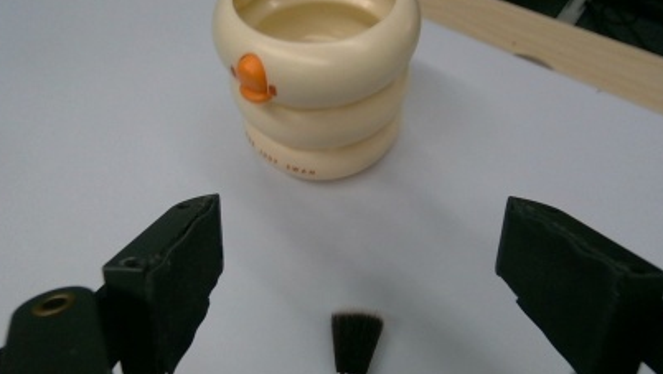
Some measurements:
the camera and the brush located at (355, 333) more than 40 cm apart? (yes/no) no
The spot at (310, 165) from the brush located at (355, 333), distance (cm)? 9.2 cm
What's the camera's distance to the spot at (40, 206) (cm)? 22.5 cm
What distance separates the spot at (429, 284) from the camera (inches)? 7.6 in
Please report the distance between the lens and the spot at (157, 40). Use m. 0.303 m
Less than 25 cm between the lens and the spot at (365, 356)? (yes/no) yes
